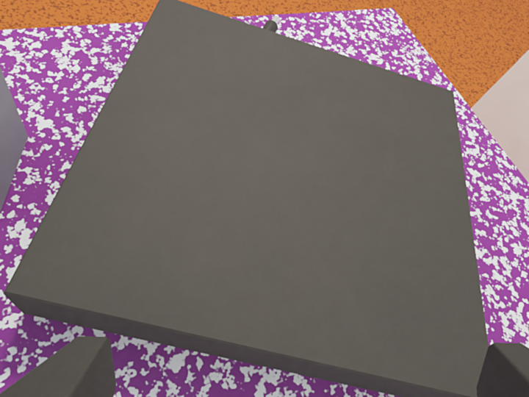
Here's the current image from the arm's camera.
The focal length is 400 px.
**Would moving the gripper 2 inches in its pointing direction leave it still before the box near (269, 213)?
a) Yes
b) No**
a

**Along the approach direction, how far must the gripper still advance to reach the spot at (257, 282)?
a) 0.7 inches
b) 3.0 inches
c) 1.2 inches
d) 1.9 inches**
b

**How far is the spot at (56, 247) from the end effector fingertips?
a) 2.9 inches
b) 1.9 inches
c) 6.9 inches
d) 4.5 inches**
d

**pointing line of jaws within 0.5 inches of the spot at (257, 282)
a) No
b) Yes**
a

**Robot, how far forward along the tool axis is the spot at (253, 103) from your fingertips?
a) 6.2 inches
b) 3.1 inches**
a

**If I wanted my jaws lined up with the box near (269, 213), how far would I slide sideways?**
Left by 0.2 inches

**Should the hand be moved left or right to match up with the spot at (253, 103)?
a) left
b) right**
a

